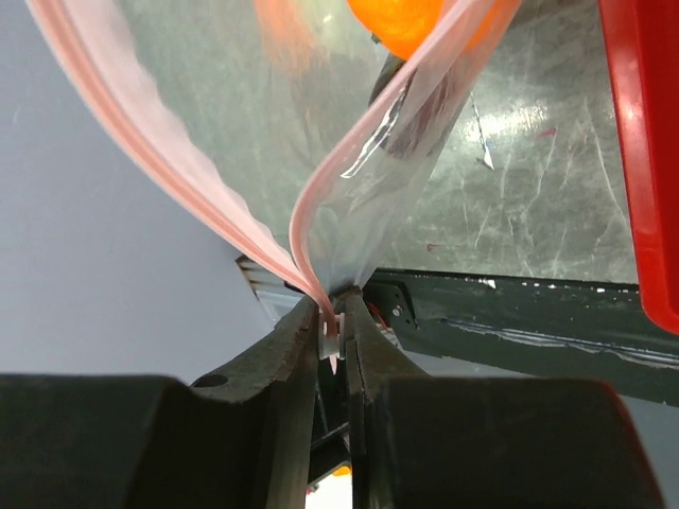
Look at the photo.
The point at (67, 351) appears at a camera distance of 24 in.
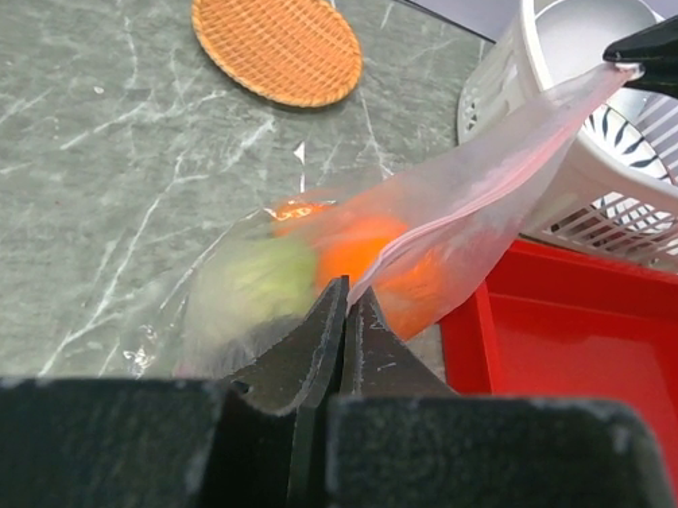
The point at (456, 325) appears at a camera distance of 17 in.
